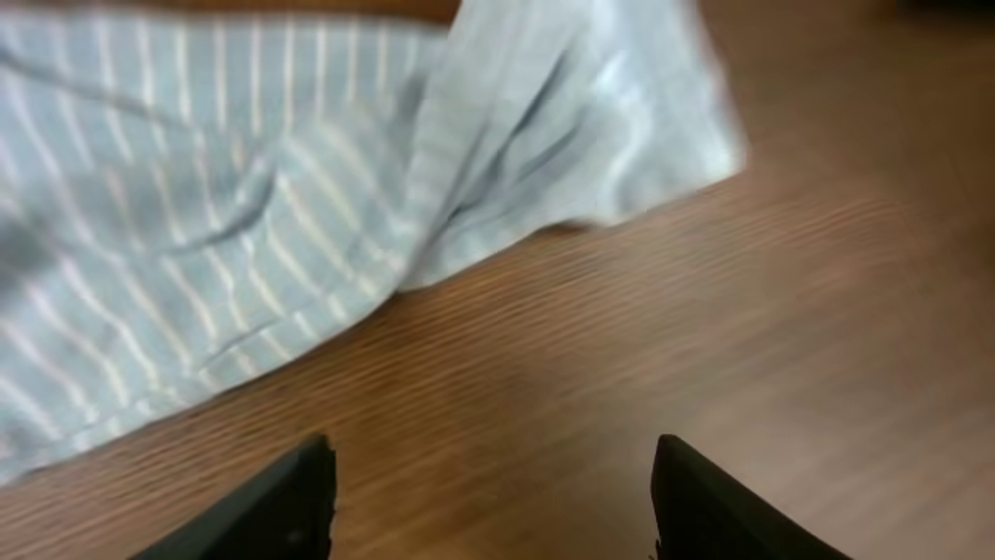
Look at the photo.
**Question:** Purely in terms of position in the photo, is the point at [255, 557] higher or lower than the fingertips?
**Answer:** Lower

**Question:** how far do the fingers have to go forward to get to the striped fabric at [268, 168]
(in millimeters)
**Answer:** ~88 mm

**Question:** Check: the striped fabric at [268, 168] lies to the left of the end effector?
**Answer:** Yes

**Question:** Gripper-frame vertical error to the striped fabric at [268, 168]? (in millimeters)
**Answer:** Up by 34 mm

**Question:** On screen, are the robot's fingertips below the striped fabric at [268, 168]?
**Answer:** Yes

